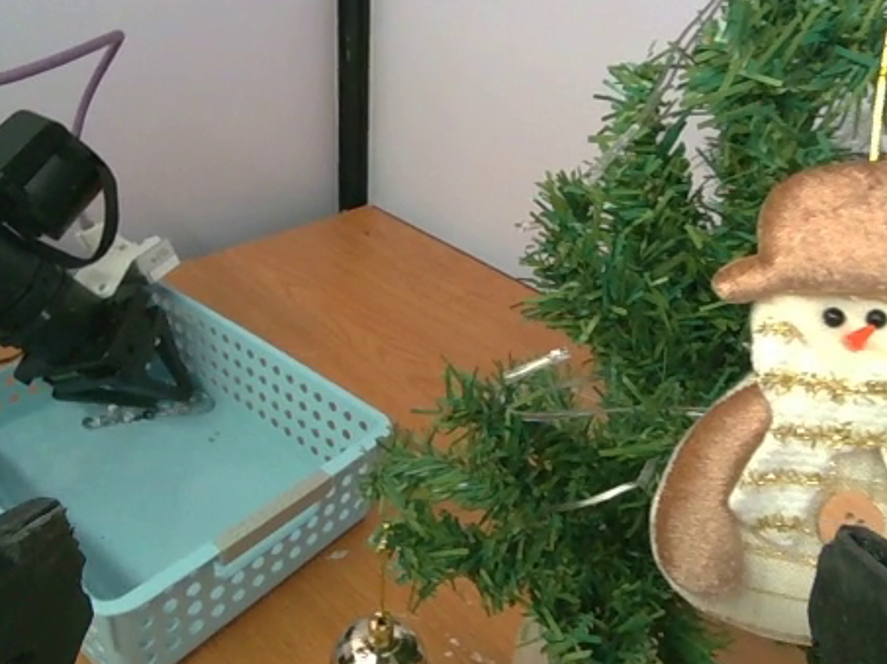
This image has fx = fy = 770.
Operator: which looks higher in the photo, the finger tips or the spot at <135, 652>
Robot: The finger tips.
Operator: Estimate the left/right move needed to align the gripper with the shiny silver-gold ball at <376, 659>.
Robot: 28 mm to the left.
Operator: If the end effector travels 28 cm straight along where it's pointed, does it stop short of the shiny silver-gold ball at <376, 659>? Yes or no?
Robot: No.
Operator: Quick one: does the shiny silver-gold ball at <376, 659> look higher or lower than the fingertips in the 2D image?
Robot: Lower.
